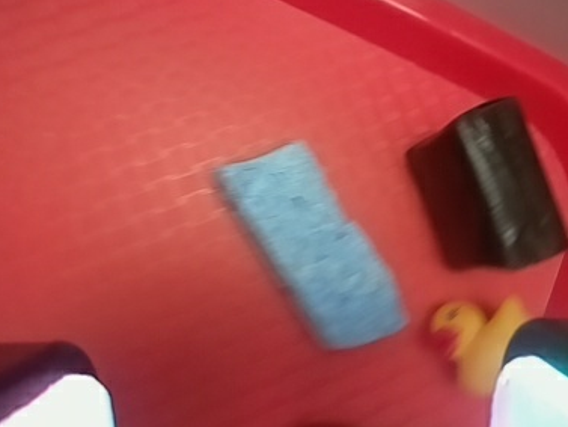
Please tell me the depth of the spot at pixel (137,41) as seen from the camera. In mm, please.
I'd estimate 167 millimetres.

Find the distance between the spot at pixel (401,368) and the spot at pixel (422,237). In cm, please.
~4.7 centimetres

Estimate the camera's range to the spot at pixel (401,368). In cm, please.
The depth is 17.5 centimetres.

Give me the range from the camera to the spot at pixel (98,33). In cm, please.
About 16.5 centimetres from the camera.

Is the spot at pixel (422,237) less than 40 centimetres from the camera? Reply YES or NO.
YES

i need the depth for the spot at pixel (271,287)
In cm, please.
Somewhere near 17.0 centimetres.

